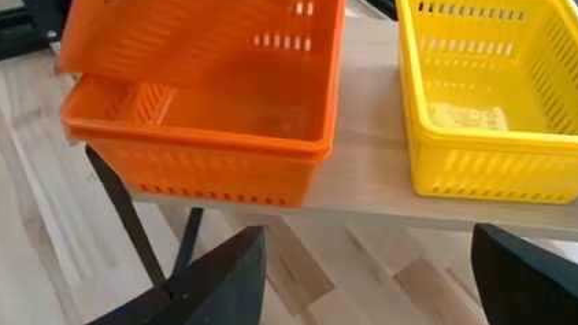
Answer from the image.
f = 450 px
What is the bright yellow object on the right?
A plastic basket

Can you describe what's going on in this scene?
Two orange plastic baskets, one tilted inside the other, sit on the left of a light wood surface with dark legs, and a yellow basket sits on the right. The black gripper fingers show at the bottom edge, with a wood-patterned floor below.

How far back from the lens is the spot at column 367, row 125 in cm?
29.0 centimetres

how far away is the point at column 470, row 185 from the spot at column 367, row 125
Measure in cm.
8.3 centimetres

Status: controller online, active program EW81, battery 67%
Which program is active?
EW81

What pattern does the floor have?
Wood-look planks in mixed light and darker tones

